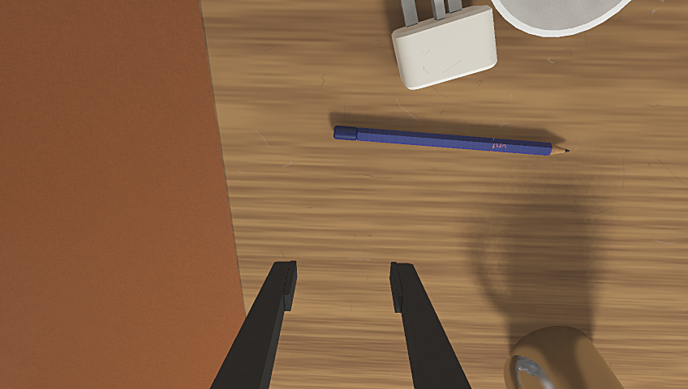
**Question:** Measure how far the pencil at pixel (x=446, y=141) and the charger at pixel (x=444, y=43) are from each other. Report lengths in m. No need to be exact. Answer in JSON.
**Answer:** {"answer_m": 0.06}

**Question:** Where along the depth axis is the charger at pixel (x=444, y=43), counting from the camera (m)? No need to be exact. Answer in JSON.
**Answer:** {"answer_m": 0.16}

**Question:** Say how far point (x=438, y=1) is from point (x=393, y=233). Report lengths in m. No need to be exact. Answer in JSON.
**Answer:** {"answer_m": 0.15}

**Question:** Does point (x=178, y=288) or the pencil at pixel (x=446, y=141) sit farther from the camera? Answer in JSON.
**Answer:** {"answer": "point (x=178, y=288)"}

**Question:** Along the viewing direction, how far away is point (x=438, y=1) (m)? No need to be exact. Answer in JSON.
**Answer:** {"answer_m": 0.16}

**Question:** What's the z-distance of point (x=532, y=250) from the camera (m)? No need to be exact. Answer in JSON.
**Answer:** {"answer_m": 0.26}

